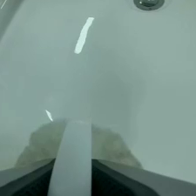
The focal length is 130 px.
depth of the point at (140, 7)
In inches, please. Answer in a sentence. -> The point at (140, 7) sits 9.2 in from the camera.
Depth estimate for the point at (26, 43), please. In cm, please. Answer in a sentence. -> Looking through the camera, the point at (26, 43) is about 31.0 cm away.
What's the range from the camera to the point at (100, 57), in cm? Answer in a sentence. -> The point at (100, 57) has a depth from the camera of 23.4 cm.
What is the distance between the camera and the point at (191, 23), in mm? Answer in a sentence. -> In this image, the depth of the point at (191, 23) is roughly 198 mm.
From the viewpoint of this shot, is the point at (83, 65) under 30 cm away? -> Yep.
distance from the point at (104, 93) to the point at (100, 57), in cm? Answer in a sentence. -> The Euclidean distance from the point at (104, 93) to the point at (100, 57) measures 6.9 cm.
